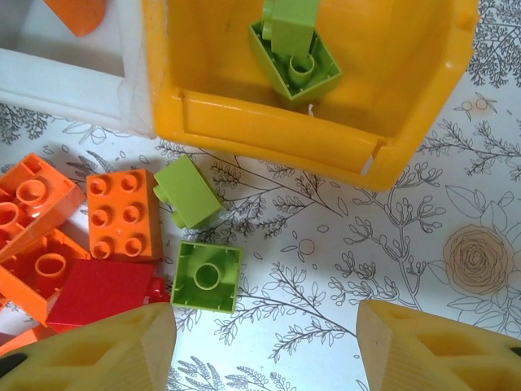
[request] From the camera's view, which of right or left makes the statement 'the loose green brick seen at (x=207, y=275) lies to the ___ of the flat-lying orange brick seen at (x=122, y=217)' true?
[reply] Right.
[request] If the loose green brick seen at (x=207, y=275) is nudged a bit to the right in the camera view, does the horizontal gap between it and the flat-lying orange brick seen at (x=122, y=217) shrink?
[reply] No.
